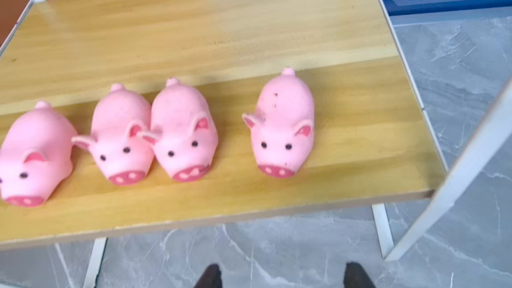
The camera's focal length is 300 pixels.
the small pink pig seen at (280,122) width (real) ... 30 mm
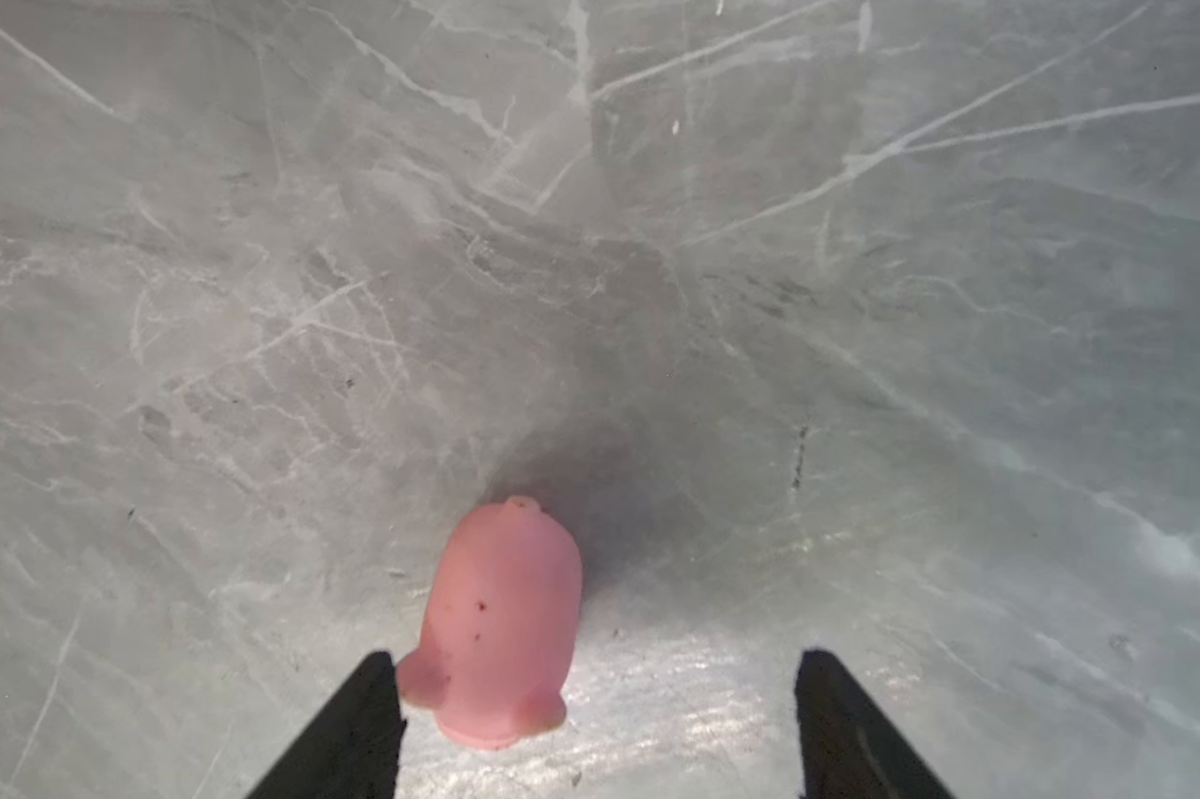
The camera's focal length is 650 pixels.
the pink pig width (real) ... 29 mm
